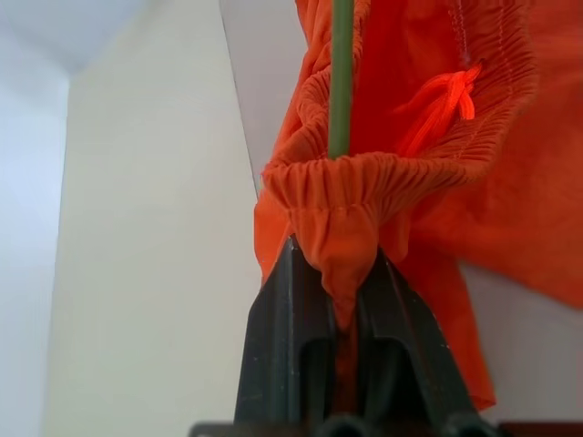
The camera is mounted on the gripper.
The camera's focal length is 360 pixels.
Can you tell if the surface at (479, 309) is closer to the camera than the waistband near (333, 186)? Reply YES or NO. NO
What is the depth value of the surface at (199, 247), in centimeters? 38.6
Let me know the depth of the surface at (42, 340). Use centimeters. 49.4
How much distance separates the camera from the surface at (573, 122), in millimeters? 201
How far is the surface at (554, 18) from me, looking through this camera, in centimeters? 21.2
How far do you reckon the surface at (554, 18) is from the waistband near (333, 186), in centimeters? 24.5
